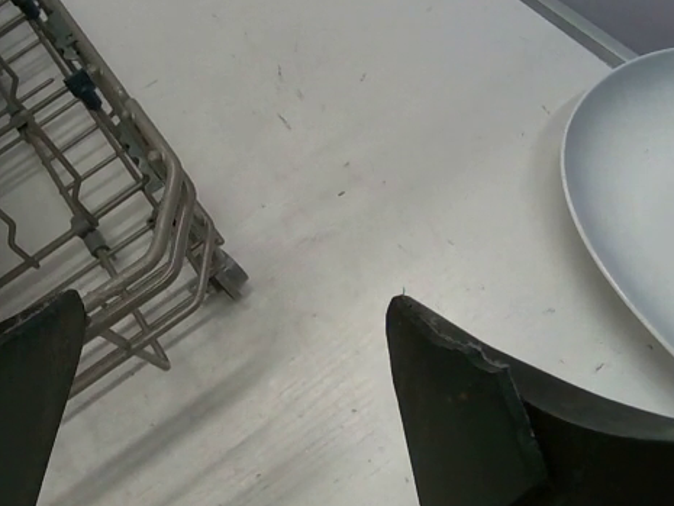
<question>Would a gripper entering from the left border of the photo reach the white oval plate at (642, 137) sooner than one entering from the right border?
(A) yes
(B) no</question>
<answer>(B)</answer>
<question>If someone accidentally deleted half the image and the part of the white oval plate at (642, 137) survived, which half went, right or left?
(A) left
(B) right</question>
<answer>(A)</answer>
